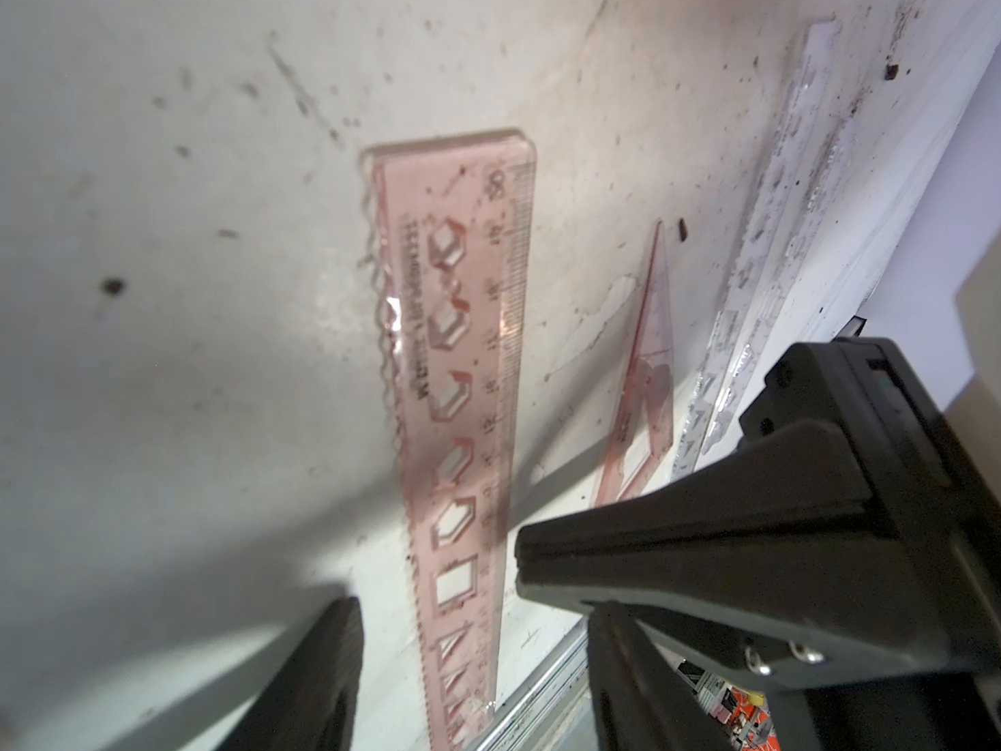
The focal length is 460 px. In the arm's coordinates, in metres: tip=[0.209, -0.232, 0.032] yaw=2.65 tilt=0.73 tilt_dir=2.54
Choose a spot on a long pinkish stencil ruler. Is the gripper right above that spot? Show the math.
Long pinkish stencil ruler: pixel (458, 388)
Spot straight below the gripper: (422, 559)
Gap right in the image ≈ 0.010 m
Gap up in the image ≈ 0.042 m
Image right, in the arm's axes = (cos(yaw), sin(yaw)) = (cos(2.65), sin(2.65)) = (-0.882, 0.472)
Image up, in the arm's axes = (-sin(yaw), cos(yaw)) = (-0.472, -0.882)
Move = gap right × image right + gap up × image up = 0.010 × (-0.882, 0.472) + 0.042 × (-0.472, -0.882) = (-0.029, -0.032) m
New position = tip + move = (0.209, -0.232) + (-0.029, -0.032) = (0.180, -0.264) m
Distance to move = √((-0.029)² + (-0.032)²) = 0.043 m
Lined up (within 0.02 m)? 0.043 ≥ 0.02, so no
